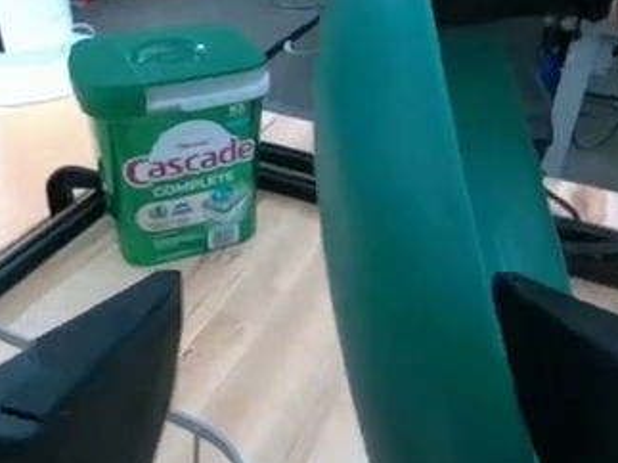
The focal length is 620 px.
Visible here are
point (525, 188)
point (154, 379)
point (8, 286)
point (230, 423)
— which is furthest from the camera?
point (8, 286)

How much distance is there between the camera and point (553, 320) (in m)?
0.087

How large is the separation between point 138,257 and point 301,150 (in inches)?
10.37

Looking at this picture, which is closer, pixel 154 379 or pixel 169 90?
pixel 154 379

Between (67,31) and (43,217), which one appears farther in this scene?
(67,31)

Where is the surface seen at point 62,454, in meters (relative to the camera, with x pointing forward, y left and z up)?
(0.062, 0.025, -0.022)

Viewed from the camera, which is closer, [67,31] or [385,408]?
[385,408]

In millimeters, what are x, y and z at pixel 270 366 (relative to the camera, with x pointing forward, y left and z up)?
(508, 32, -109)

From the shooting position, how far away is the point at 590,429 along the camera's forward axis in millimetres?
80

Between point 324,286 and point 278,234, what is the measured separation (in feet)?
0.297

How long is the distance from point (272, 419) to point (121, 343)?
41.1 centimetres

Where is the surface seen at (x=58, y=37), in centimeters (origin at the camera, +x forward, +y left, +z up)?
(98.2, 41.3, 31.9)

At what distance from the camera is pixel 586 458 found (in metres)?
0.082

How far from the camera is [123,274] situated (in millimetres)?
588

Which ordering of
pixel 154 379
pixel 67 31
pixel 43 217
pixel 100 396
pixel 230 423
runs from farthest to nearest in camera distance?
pixel 67 31
pixel 43 217
pixel 230 423
pixel 154 379
pixel 100 396

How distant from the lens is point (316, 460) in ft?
1.451

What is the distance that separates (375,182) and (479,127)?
189 mm

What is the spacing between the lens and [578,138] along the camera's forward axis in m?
2.551

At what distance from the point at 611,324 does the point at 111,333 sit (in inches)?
2.54

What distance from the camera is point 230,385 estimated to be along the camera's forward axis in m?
0.490

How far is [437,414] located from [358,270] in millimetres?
23

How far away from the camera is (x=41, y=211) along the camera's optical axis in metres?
0.679

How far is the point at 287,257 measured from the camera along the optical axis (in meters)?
0.622
